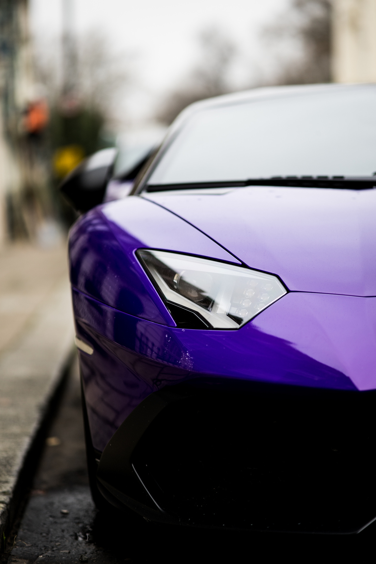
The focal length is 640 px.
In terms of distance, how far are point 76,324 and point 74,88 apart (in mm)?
33838

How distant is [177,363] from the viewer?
1514 millimetres

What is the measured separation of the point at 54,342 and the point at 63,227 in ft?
31.8

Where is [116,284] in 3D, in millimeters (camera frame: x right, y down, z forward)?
(-196, 7, 1737)

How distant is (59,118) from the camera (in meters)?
21.0

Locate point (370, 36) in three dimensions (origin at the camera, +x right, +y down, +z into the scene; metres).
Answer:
(5.65, -7.59, 19.75)

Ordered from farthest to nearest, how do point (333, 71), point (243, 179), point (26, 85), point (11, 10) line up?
point (333, 71)
point (26, 85)
point (11, 10)
point (243, 179)

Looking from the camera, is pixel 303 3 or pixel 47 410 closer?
pixel 47 410

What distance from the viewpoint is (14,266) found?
9.09 m

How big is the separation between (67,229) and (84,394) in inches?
488

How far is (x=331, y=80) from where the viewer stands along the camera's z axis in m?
38.6

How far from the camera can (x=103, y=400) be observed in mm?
1771

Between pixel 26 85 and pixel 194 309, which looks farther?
pixel 26 85

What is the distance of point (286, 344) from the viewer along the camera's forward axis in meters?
1.46

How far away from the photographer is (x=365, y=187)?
2027 mm

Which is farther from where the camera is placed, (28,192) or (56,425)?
(28,192)

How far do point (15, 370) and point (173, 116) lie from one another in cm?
6738

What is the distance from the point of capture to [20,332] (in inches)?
188

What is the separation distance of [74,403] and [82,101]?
1850 cm

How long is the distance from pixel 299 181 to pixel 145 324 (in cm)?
84

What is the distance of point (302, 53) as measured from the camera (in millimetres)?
45031

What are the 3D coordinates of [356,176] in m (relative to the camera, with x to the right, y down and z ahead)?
(0.58, -0.36, 2.18)

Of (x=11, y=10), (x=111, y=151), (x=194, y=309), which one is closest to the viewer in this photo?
(x=194, y=309)
